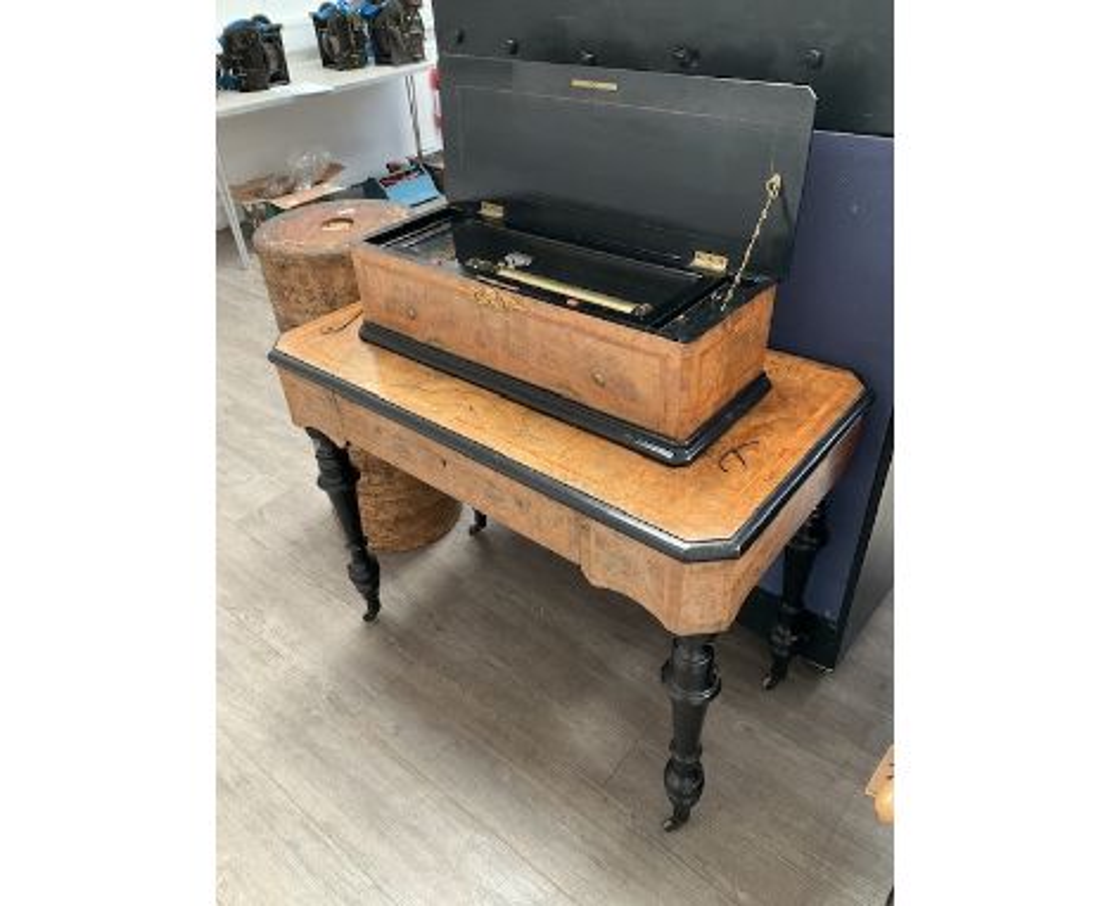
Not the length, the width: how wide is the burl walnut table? 0.90m.
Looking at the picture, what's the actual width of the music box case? 0.74m.
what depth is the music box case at 1.86m.
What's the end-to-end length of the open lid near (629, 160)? 0.62m.
